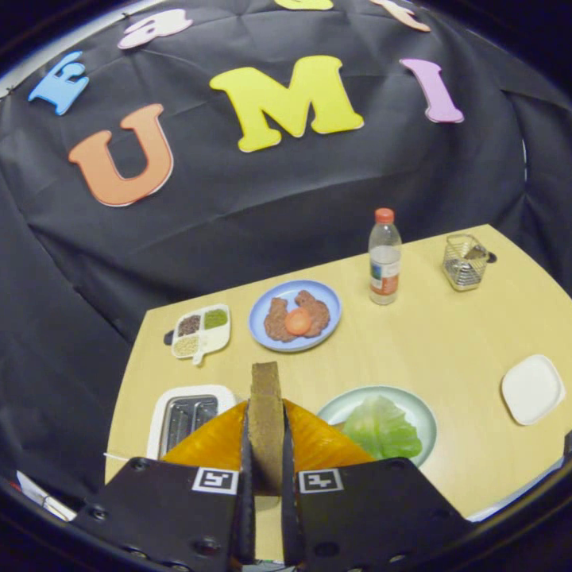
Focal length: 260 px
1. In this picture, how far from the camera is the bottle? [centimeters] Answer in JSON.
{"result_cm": 42.1}
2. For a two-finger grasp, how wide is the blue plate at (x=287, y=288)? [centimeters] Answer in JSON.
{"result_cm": 20.5}
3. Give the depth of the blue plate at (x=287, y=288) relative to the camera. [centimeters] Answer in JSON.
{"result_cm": 63.3}
